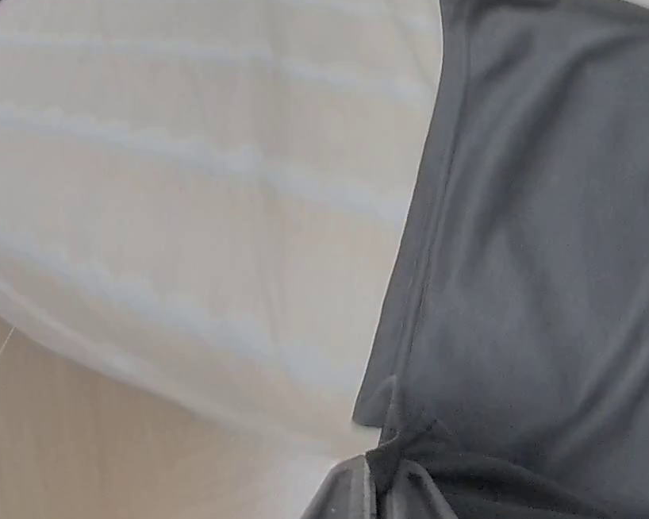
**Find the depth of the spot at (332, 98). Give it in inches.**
That's 8.6in.

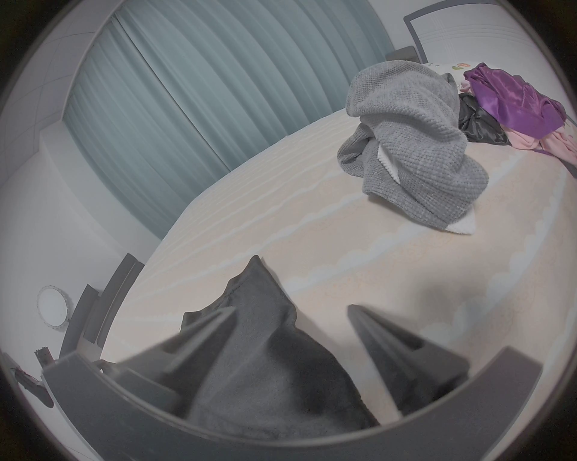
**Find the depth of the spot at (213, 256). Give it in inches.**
That's 10.2in.

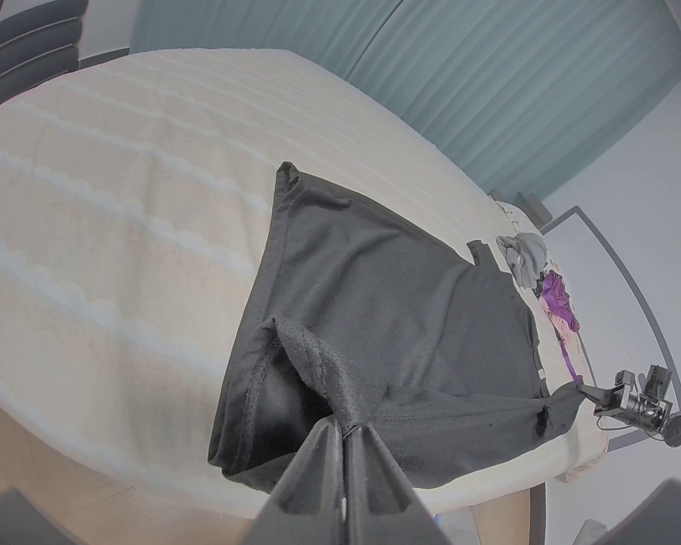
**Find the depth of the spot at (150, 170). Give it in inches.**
That's 6.9in.

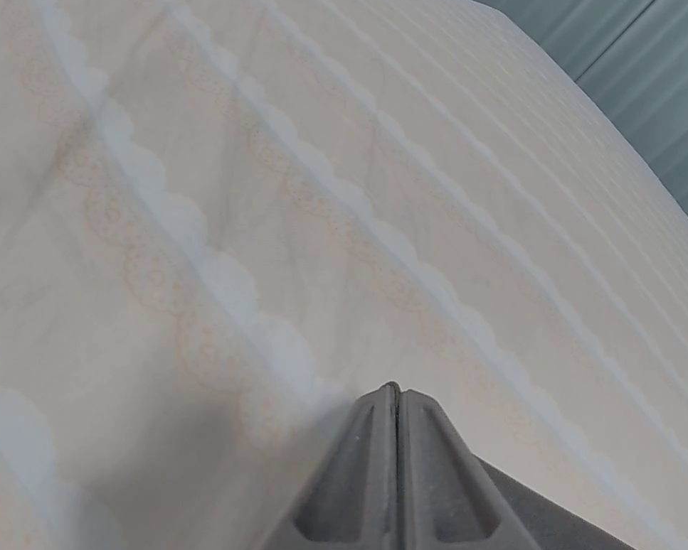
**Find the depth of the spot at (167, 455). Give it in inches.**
That's 3.9in.

